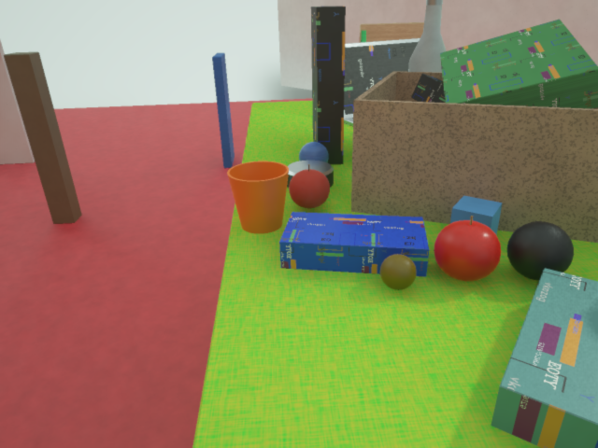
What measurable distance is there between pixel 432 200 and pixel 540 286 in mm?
236

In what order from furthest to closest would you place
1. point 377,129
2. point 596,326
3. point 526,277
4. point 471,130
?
point 377,129 > point 471,130 > point 526,277 > point 596,326

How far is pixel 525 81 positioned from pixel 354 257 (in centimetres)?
32.7

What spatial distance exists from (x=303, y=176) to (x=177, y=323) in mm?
1010

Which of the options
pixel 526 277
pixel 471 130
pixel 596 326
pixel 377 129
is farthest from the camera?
pixel 377 129

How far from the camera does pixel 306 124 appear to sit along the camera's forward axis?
122.0 centimetres

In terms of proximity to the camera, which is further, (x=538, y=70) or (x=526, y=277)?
(x=538, y=70)

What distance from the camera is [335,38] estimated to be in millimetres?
805

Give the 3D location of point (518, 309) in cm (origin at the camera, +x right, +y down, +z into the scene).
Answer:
(22.8, 8.9, 46.9)

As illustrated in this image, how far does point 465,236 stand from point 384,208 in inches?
7.94

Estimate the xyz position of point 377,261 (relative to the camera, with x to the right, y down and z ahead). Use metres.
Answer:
(0.092, 0.044, 0.530)

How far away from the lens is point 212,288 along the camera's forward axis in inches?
66.76

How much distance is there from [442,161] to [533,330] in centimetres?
29.9

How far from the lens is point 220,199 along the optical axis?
248.6 cm

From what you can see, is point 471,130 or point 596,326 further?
point 471,130

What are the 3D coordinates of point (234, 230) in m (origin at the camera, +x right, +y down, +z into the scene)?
(-0.094, 0.009, 0.655)

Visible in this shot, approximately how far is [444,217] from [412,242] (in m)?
0.15

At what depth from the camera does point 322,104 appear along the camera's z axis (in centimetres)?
85.4

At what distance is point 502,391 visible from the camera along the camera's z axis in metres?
0.32

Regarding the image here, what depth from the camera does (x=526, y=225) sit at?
1.662 ft

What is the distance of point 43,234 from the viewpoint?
2.15m

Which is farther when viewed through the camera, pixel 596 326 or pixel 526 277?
pixel 526 277

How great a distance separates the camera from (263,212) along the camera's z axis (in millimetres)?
622
